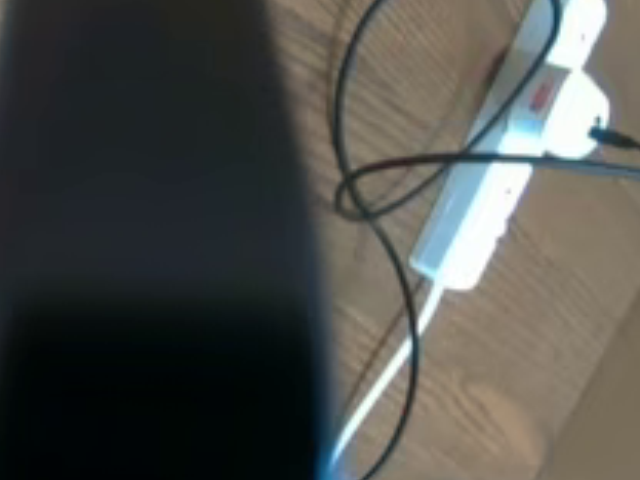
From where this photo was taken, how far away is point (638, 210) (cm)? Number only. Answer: 97.9
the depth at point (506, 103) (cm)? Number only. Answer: 65.8
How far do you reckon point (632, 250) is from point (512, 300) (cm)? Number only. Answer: 21.2
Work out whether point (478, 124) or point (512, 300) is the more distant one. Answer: point (512, 300)
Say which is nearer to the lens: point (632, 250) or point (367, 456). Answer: point (367, 456)
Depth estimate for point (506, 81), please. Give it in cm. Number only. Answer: 67.2
